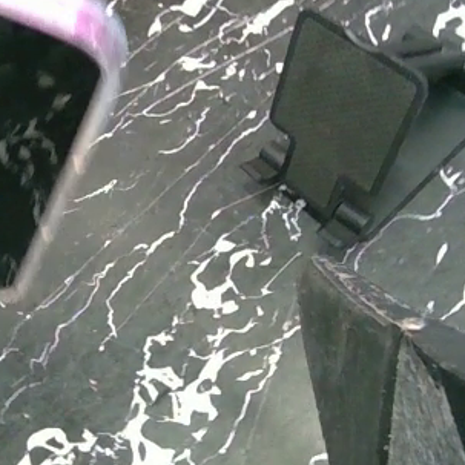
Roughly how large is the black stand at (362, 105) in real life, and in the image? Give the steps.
True size: about 10.9 cm
Opposite edges: (289, 192), (424, 33)
Apparent size = sqrt((424 - 289)^2 + (192 - 33)^2) = 209 px
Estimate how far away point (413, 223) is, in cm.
33.6
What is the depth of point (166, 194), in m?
0.381
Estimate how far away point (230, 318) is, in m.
0.338
